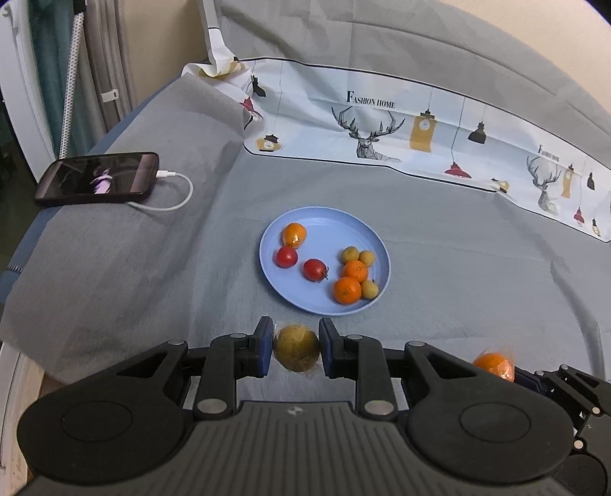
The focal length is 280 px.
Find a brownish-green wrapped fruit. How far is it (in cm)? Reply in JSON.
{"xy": [297, 348], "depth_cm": 12.3}
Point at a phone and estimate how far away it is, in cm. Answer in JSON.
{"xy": [97, 178], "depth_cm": 25.0}
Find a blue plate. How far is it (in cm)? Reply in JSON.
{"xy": [328, 225], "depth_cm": 46.3}
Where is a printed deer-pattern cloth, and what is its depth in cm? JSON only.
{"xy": [401, 126], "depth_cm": 63.0}
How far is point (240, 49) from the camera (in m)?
0.51
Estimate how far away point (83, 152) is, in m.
0.60
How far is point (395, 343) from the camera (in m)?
0.36
